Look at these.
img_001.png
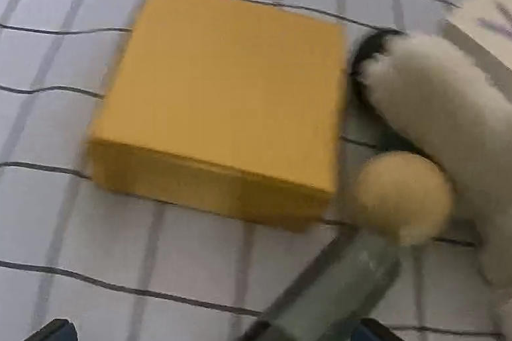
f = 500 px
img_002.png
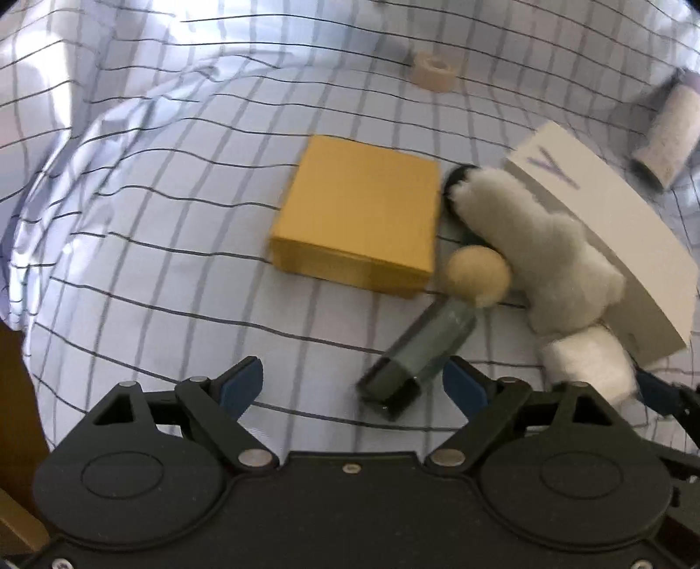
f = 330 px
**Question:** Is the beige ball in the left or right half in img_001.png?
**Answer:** Right

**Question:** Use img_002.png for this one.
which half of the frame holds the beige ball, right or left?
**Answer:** Right

